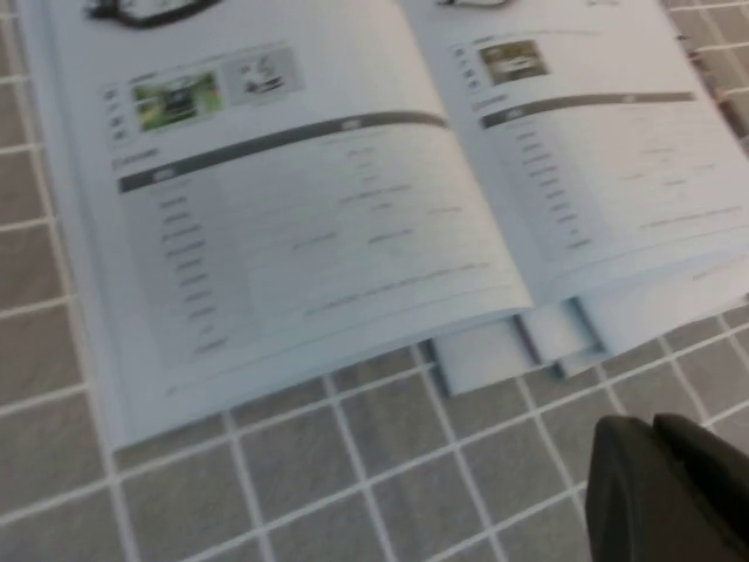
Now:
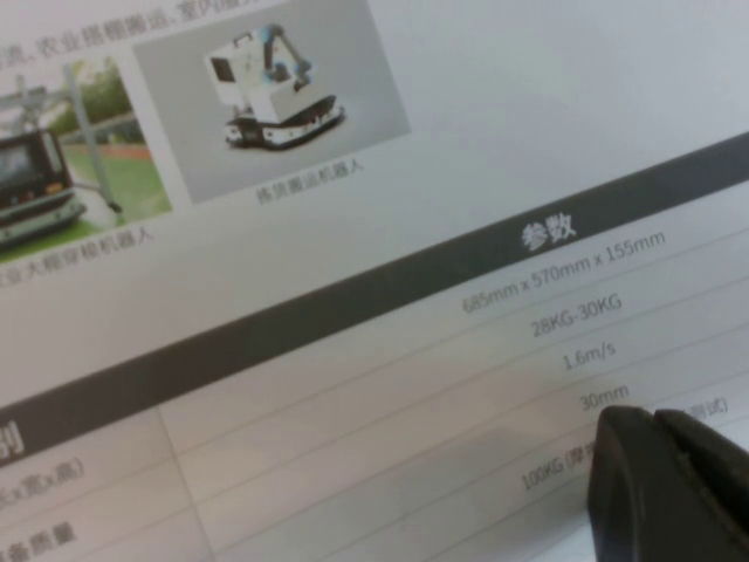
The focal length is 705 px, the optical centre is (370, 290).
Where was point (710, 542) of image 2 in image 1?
on the gripper
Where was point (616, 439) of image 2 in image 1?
on the gripper
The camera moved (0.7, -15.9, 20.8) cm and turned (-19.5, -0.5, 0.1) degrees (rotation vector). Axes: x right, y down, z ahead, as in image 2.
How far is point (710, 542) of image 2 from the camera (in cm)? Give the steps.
Match in image 1: it moves with the camera, so can't triangulate
Depth by eye ≈ 7.5 cm
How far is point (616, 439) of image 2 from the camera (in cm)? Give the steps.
Match in image 1: it moves with the camera, so can't triangulate
Depth by eye ≈ 10.2 cm
